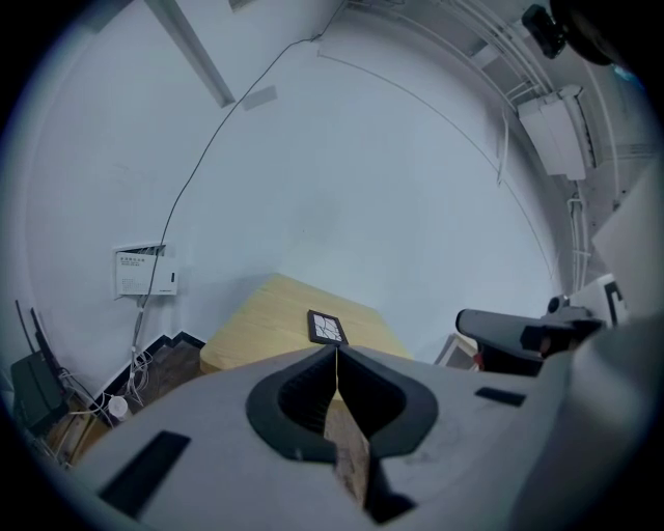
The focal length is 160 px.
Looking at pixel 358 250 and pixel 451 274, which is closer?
pixel 358 250

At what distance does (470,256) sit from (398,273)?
2.019 feet

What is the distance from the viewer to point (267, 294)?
516 mm

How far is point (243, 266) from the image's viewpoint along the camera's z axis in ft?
2.436

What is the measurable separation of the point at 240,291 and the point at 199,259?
293 mm

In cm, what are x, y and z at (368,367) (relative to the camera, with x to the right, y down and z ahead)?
(1.9, 5.6, 7.6)

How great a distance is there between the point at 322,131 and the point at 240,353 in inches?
37.78

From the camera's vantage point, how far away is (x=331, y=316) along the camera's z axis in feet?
1.785

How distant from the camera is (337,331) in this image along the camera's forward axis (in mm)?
470

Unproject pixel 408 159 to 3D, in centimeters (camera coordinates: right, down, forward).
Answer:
(42.0, -60.3, 73.6)

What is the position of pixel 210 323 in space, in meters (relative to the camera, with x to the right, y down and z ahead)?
(-0.752, 0.350, 0.776)

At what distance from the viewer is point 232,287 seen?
0.756 meters

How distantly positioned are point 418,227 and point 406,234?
3.72 inches

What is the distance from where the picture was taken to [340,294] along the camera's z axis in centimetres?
83.5

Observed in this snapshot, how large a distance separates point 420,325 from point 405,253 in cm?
52.5

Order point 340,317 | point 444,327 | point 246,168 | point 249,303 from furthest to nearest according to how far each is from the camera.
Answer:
point 444,327, point 246,168, point 340,317, point 249,303

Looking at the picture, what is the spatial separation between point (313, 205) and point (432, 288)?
0.871 meters

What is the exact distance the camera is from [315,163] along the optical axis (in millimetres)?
691

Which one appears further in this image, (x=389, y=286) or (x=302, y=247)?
(x=389, y=286)

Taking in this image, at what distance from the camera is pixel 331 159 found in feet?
2.281

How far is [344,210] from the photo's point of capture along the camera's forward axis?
0.753 metres

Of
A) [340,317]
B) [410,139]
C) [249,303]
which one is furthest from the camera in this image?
[410,139]

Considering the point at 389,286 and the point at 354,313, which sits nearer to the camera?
the point at 354,313
